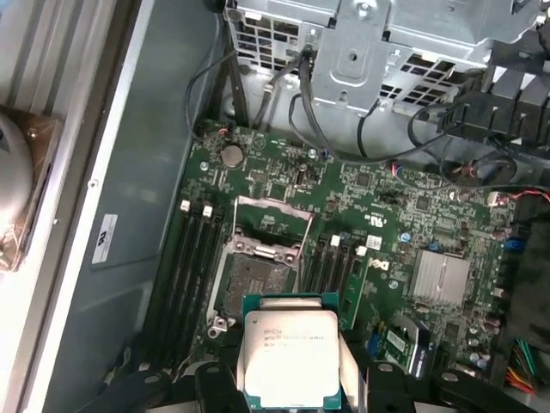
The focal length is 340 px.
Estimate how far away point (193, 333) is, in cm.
30.8
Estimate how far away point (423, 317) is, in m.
0.31
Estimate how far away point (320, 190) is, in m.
0.32
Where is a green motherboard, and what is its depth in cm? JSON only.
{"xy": [409, 251], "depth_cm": 31.0}
